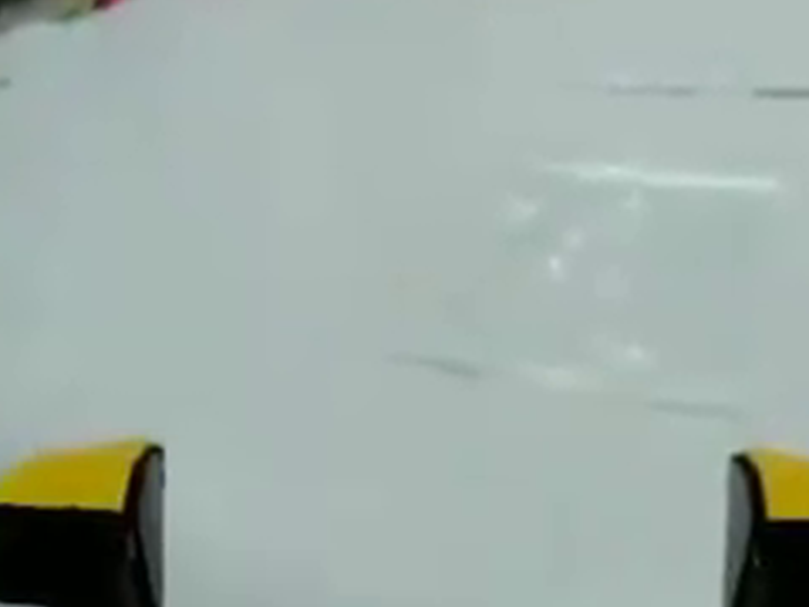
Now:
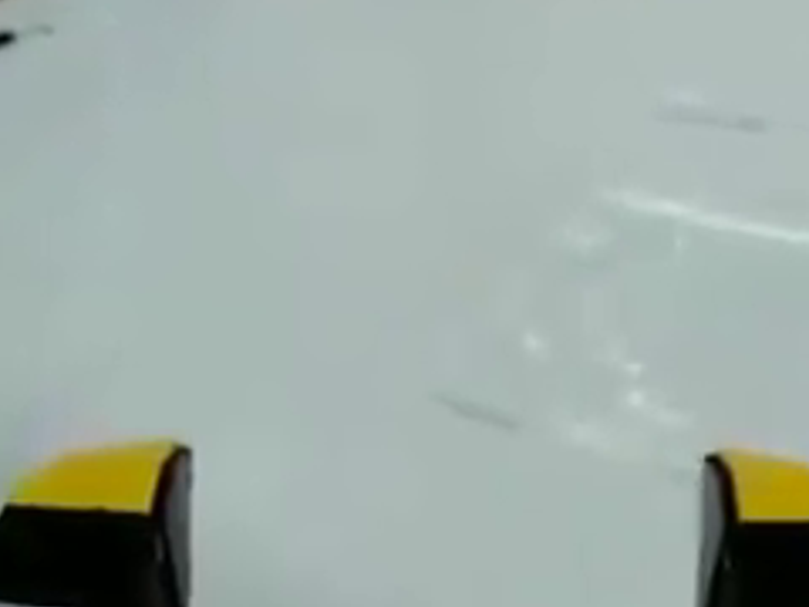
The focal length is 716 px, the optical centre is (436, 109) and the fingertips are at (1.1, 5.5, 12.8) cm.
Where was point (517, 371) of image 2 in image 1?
[483, 334]
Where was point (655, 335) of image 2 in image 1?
[614, 290]
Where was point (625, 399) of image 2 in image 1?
[589, 348]
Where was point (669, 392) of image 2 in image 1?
[630, 338]
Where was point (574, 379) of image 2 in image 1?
[536, 336]
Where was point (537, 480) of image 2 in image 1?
[513, 428]
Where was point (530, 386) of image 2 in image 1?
[498, 346]
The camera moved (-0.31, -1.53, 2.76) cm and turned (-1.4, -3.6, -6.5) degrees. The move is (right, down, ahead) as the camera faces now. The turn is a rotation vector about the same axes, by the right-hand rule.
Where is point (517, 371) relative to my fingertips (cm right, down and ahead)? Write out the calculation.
In image 1: (483, 334)
Lens distortion: too large to triangulate
Estimated depth ≈ 32.5 cm
Right of the camera ≈ 3.8 cm
Down from the camera ≈ 12.6 cm
Offset = (right, down, depth) - fingertips = (3.8, 12.6, 32.5) - (1.1, 5.5, 12.8) = (2.7, 7.1, 19.7) cm
Would closing now pinch that exact spot? no
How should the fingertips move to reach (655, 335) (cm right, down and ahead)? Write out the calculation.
In image 1: (614, 290)
Lens distortion: too large to triangulate
Estimated depth ≈ 33.5 cm
Right of the camera ≈ 11.0 cm
Down from the camera ≈ 11.4 cm
Offset = (right, down, depth) - fingertips = (11.0, 11.4, 33.5) - (1.1, 5.5, 12.8) = (9.9, 5.9, 20.7) cm
Would closing now pinch that exact spot? no
